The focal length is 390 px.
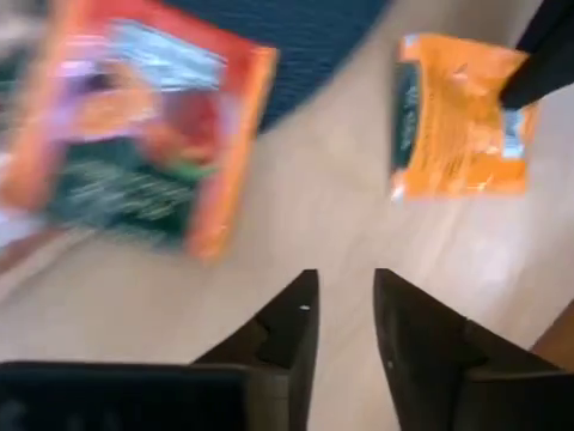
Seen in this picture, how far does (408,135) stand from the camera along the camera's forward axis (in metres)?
0.158

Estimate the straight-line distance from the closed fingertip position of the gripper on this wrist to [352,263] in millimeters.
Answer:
51

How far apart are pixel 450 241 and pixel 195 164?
11.8cm

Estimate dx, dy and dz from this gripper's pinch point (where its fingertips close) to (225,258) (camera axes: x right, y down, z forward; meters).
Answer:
(-0.036, -0.005, 0.032)

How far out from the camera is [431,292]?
17.3 cm

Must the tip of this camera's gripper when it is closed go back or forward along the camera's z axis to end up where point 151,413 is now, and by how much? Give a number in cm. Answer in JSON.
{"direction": "back", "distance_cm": 7.3}

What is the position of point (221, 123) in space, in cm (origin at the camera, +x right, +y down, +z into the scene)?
(-2.2, -3.1, 13.3)

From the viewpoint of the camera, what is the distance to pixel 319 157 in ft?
0.496

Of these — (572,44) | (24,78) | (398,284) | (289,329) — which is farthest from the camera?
(572,44)

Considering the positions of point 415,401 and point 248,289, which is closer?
point 415,401

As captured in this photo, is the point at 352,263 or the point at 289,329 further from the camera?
the point at 352,263

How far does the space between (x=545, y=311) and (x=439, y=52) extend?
0.145 m

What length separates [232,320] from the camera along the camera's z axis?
0.469ft

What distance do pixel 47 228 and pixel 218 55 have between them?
7.8 cm

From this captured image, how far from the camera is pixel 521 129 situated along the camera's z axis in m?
0.175

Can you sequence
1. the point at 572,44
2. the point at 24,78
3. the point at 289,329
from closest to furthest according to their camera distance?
1. the point at 289,329
2. the point at 24,78
3. the point at 572,44

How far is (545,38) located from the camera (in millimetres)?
147

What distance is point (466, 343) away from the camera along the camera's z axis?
64 millimetres

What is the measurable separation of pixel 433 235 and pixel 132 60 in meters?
0.137

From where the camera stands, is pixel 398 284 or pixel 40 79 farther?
pixel 40 79

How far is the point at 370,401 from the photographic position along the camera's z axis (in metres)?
0.165

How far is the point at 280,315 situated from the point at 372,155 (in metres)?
0.102

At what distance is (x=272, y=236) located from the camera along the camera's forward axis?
0.480 feet

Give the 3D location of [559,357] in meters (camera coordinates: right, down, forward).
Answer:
(0.132, 0.069, 0.181)

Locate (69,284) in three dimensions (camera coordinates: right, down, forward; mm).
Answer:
(-69, 22, 125)

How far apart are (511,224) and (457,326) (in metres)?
0.142

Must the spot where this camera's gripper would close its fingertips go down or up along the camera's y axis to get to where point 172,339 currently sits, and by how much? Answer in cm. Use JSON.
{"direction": "down", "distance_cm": 2.3}
